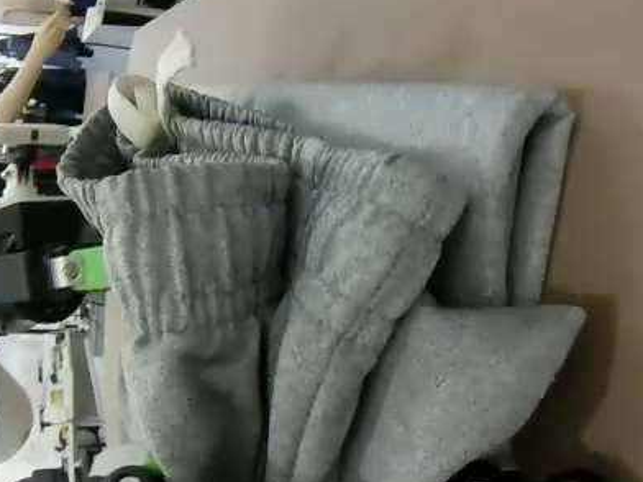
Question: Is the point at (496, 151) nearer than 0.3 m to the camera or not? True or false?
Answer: true

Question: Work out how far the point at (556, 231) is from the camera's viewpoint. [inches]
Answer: 5.0 in

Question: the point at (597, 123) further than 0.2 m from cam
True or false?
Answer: false

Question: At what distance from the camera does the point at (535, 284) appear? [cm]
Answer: 12.8 cm

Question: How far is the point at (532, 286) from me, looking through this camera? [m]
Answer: 0.128 m

